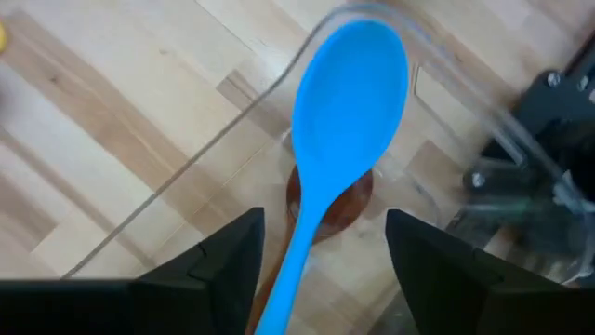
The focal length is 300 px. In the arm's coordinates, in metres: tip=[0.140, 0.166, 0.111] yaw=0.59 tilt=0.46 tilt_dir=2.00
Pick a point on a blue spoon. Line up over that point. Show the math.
Blue spoon: pixel (351, 92)
Where the gripper would land: (308, 212)
Gap right in the image ≈ 0.022 m
Gap up in the image ≈ 0.063 m
Image right, in the arm's axes = (cos(yaw), sin(yaw)) = (cos(0.59), sin(0.59)) = (0.831, 0.556)
Image up, in the arm's axes = (-sin(yaw), cos(yaw)) = (-0.556, 0.831)
Move = gap right * image right + gap up * image up = 0.022 * (0.831, 0.556) + 0.063 * (-0.556, 0.831) = (-0.017, 0.065) m
Goal = tip + move = (0.140, 0.166) + (-0.017, 0.065) = (0.123, 0.231) m
Length of the move = sqrt((-0.017)^2 + 0.065^2) = 0.067 m
Lined up to begin with (within 0.02 m)? 0.067 >= 0.02, so no
